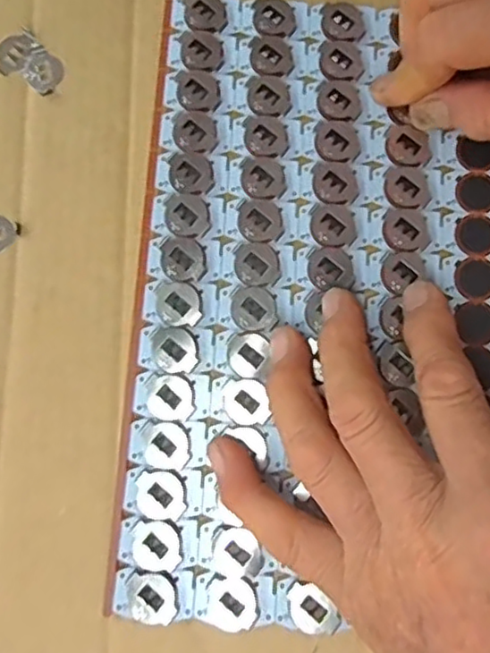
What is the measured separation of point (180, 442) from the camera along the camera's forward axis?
0.255 metres

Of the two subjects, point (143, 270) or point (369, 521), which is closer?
point (369, 521)

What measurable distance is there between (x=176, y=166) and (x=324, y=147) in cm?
6.2

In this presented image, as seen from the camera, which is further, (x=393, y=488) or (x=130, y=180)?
(x=130, y=180)

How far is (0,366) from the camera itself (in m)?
0.266

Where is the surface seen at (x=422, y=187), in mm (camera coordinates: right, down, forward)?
(74, -58, 255)

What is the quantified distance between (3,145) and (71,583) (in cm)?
17.8

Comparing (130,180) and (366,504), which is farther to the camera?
(130,180)

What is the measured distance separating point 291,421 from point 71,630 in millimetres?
118

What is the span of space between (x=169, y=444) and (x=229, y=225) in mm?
89

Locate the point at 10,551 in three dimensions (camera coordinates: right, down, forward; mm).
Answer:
(-89, 84, 262)

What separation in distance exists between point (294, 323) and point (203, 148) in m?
0.081

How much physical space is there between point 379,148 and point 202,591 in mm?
187

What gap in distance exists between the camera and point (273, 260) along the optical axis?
0.841 feet

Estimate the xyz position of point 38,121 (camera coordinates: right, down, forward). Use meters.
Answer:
(-0.089, -0.089, 0.270)

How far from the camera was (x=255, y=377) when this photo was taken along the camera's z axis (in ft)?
0.832

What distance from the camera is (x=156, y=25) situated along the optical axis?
26.5 centimetres

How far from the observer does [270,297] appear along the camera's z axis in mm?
256

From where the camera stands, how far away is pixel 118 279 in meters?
0.265

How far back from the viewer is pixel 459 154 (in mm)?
257

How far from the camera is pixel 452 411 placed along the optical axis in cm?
20.6
